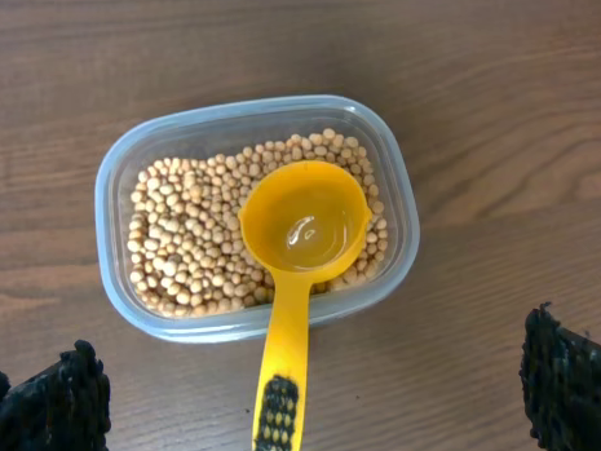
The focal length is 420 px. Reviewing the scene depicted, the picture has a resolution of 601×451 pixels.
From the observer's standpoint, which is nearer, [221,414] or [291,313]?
[291,313]

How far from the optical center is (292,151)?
0.249 meters

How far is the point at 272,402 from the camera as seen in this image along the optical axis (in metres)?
0.179

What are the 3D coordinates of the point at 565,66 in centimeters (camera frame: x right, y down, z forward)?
(21.8, -13.1, 34.2)

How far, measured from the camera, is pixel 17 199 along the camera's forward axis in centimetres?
27.8

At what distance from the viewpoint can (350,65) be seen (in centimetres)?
32.6

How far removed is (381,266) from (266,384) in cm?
8.5

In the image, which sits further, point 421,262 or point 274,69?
point 274,69

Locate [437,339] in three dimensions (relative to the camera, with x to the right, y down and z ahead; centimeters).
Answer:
(9.0, 7.4, 27.4)

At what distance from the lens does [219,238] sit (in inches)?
9.28

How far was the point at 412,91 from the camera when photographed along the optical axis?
32.4 centimetres

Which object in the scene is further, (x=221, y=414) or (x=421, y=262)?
(x=421, y=262)

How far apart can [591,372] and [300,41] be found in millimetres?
311

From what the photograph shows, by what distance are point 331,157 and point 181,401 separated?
17.2 cm

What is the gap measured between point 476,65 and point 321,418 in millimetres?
289

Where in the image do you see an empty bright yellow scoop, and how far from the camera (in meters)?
[305, 233], 0.234 meters

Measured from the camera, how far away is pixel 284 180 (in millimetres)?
229

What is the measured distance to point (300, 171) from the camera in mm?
228
